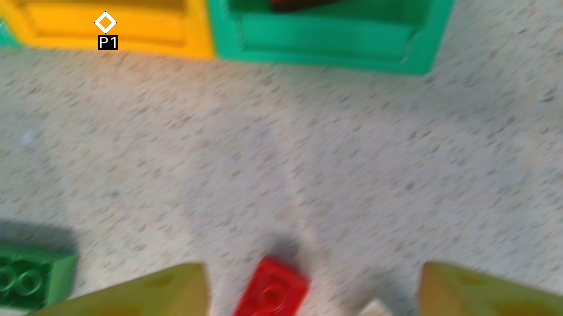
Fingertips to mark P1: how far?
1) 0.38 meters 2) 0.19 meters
2
